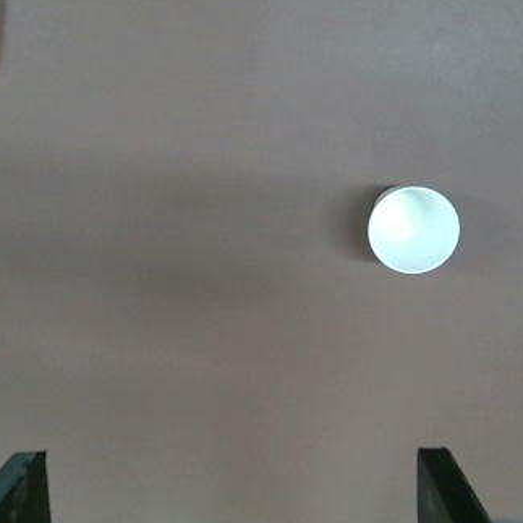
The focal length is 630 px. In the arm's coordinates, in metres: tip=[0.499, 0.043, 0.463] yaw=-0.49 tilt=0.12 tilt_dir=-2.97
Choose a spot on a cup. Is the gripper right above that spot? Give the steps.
Cup: at (412, 224)
Going straight down, the gripper lands at: (304, 200)
Error right in the image ≈ 0.096 m
Error up in the image ≈ -0.009 m
Image right, in the arm's axes = (cos(yaw), sin(yaw)) = (cos(-0.49), sin(-0.49)) = (0.882, -0.471)
Image up, in the arm's axes = (-sin(yaw), cos(yaw)) = (0.471, 0.882)
Move = error right × image right + error up × image up = 0.096 × (0.882, -0.471) + (-0.009) × (0.471, 0.882) = (0.080, -0.053) m
New position = tip + move = (0.499, 0.043) + (0.080, -0.053) = (0.579, -0.010) m
Distance to move = √(0.080² + (-0.053)²) = 0.096 m
Lined up (within 0.02 m)? 0.096 ≥ 0.02, so no
